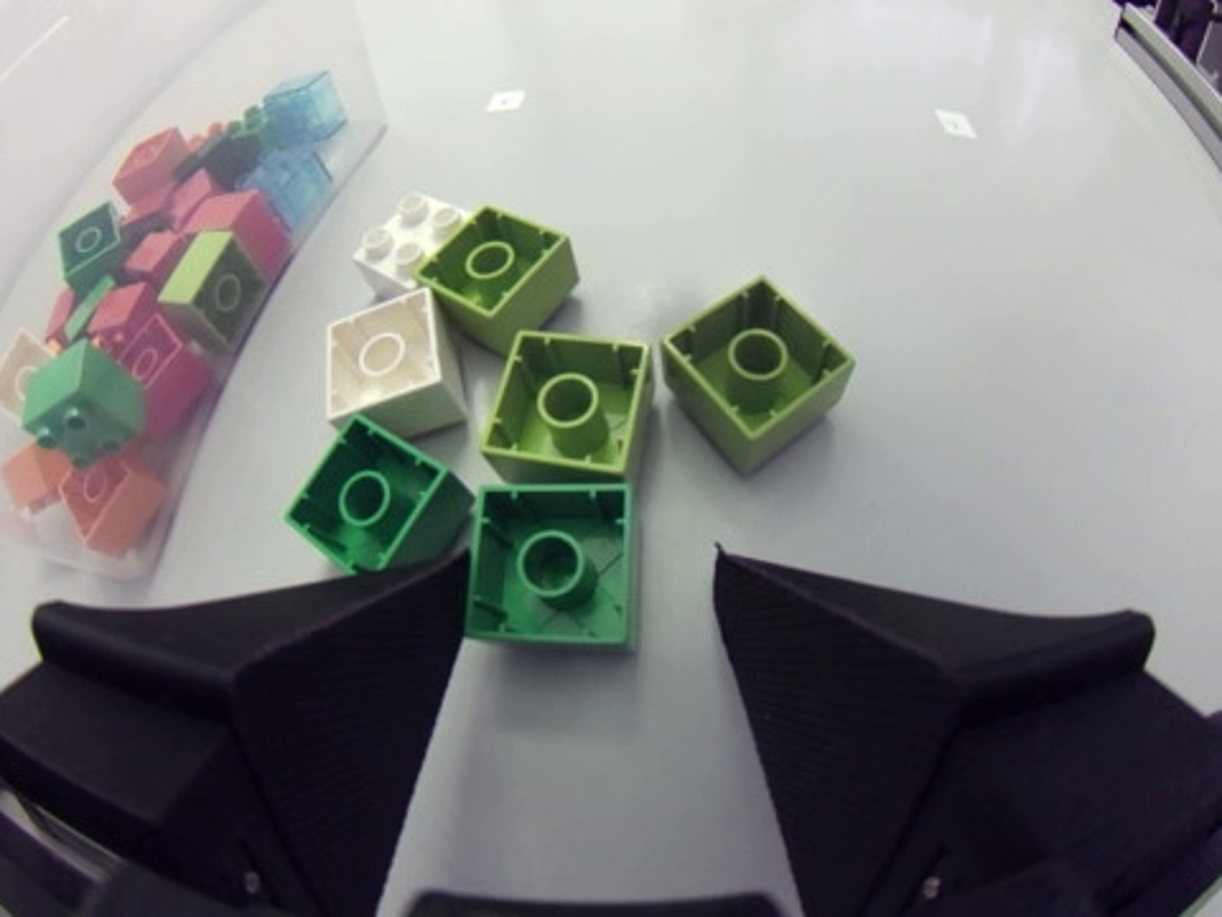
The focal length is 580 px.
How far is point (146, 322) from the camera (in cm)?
13.2
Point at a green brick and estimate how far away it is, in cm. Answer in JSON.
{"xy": [500, 276], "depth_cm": 14.6}
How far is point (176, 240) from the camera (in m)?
0.137
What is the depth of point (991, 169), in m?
0.170
